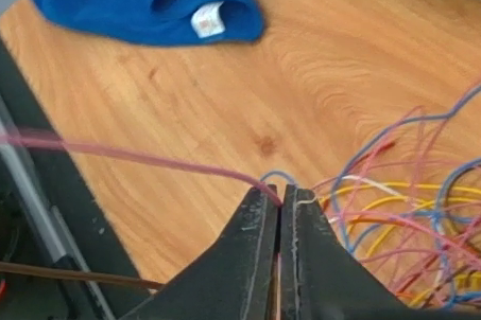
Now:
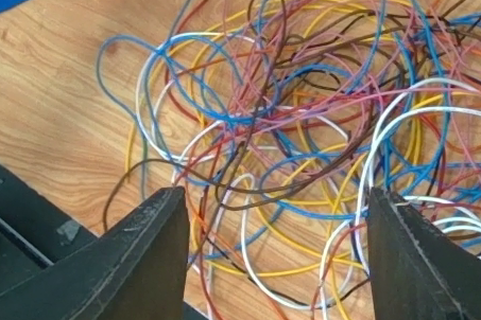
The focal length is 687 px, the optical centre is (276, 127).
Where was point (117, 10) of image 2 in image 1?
[284, 105]
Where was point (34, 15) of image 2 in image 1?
[190, 67]
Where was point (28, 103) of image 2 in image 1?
[156, 165]
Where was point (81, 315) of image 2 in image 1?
on the gripper
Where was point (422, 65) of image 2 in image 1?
out of view
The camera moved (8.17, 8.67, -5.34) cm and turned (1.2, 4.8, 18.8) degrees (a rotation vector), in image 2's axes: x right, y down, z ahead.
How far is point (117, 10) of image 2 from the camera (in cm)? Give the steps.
Match in image 1: (284, 105)
Lens distortion: small
Without the rotation = (284, 105) rotated by (-1.2, -4.8, -18.8) degrees = (222, 127)
Disparity in y = 127 - 10 = 117 px
Pixels from centre = 127 - 127 = 0 px
Depth = (focal length * move down - pixels from centre * move ahead) / disparity = (687 * 8.67 - 0 * (-5.34)) / 117 = (5956.29 - 0) / 117 = 5956.29 / 117 = 50.9 cm
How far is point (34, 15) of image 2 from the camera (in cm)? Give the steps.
Match in image 1: (190, 67)
Lens distortion: small
Without the rotation = (190, 67) rotated by (-1.2, -4.8, -18.8) degrees = (119, 121)
Disparity in y = 121 - 15 = 106 px
Pixels from centre = 121 - 127 = -6 px
Depth = (focal length * move down - pixels from centre * move ahead) / disparity = (687 * 8.67 - (-6) * (-5.34)) / 106 = (5956.29 - 32.04) / 106 = 5924.25 / 106 = 55.9 cm
